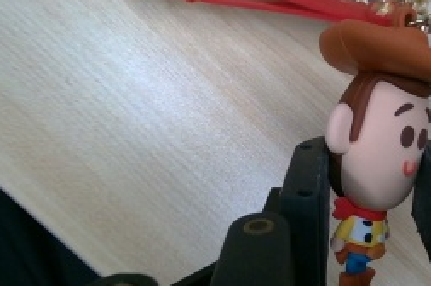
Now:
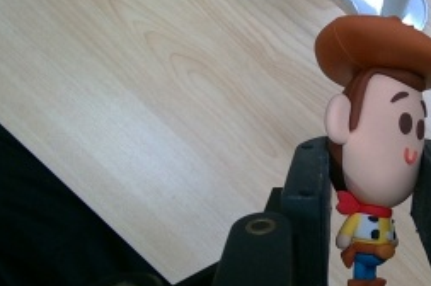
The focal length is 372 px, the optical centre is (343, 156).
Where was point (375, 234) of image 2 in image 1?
moved
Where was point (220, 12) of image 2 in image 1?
out of view
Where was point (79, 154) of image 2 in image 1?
out of view
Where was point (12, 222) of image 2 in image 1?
out of view
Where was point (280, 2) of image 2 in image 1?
out of view
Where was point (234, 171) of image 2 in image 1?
[188, 29]
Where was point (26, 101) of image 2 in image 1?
out of view
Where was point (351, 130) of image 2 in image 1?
moved
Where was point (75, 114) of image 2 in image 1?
out of view
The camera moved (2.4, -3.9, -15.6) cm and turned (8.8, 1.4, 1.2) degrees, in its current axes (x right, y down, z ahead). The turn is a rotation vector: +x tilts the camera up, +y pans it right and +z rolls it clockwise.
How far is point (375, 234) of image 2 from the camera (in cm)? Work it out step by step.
Match in image 1: it moved, so can't triangulate
Estimated depth ≈ 9.1 cm
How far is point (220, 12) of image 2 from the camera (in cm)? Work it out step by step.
Match in image 1: out of view, so can't triangulate
Estimated depth ≈ 32.0 cm
